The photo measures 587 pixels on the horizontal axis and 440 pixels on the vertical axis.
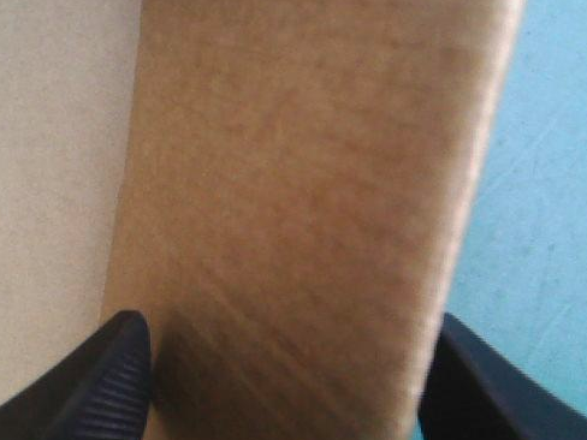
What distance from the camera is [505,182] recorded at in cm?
17.4

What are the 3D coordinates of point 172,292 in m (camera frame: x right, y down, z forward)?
(-0.026, 0.016, 0.129)

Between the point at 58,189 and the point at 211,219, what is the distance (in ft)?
0.273

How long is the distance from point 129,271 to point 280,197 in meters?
0.080

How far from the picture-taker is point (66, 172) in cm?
17.4

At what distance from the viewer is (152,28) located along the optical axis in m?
0.151

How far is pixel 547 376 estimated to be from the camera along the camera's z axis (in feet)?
0.612

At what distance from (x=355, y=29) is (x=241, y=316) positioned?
0.051 m

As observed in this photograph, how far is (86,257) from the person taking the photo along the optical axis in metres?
0.180

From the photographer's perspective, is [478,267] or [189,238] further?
[478,267]

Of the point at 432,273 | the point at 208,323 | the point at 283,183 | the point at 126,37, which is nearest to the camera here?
the point at 432,273

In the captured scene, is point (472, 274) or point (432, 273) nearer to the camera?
point (432, 273)

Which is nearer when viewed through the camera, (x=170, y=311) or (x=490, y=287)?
(x=170, y=311)

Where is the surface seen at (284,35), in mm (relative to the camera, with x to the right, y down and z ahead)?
(-1, -29, 93)

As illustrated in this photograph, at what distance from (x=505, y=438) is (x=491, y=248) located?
0.335ft

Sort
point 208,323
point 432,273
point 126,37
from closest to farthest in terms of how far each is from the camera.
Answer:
point 432,273
point 208,323
point 126,37

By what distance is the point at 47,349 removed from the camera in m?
0.186

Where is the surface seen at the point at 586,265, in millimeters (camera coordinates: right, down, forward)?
(86, 13, 179)

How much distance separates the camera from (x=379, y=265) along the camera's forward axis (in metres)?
0.074

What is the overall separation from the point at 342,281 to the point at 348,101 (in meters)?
0.024

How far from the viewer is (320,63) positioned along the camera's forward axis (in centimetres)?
8.4

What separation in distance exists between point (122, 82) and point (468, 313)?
4.85 inches

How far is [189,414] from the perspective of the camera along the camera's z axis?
0.389 feet
